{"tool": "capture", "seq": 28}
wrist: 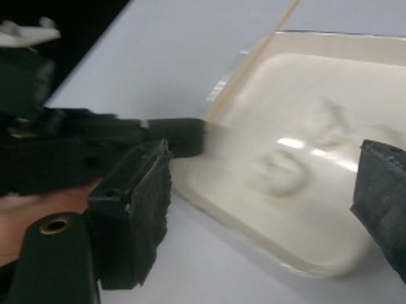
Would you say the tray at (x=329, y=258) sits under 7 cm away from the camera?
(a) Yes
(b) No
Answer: (b) No
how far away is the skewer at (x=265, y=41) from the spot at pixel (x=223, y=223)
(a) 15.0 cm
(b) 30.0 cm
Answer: (a) 15.0 cm
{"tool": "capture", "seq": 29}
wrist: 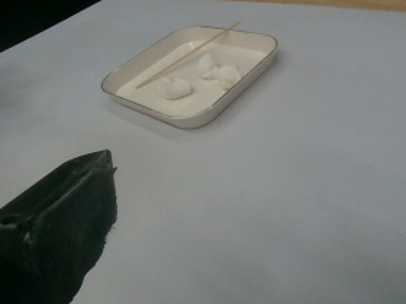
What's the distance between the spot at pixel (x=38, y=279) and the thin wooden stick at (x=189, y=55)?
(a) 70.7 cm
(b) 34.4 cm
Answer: (b) 34.4 cm
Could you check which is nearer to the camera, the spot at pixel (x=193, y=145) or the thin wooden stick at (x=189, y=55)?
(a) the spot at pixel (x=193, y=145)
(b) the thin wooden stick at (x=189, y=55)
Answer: (a) the spot at pixel (x=193, y=145)
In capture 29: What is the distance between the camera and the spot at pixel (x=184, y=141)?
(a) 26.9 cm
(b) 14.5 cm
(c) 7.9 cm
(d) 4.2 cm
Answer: (a) 26.9 cm
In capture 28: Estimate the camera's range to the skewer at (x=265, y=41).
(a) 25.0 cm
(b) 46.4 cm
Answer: (a) 25.0 cm
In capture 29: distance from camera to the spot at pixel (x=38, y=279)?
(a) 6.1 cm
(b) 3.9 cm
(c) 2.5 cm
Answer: (a) 6.1 cm
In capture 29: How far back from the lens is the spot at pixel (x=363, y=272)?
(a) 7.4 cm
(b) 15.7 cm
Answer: (b) 15.7 cm
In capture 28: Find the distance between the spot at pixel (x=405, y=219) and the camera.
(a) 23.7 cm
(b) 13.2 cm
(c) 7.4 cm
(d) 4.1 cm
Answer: (c) 7.4 cm
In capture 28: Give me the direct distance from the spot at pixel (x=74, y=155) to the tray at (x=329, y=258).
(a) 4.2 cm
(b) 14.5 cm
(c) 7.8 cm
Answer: (b) 14.5 cm
